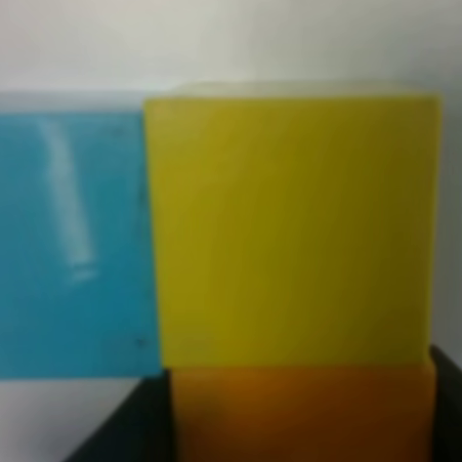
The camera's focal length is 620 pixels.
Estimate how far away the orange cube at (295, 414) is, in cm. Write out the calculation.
Real size ≈ 4.2 cm
Edges: (174, 414), (432, 414)
Apparent size = 432 - 174 = 258 px
Depth = focal length × real size / apparent size = 620 × 4.2 / 258 = 10.1 cm
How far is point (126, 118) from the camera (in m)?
0.089
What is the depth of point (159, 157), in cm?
9.0
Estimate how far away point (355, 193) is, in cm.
9.2
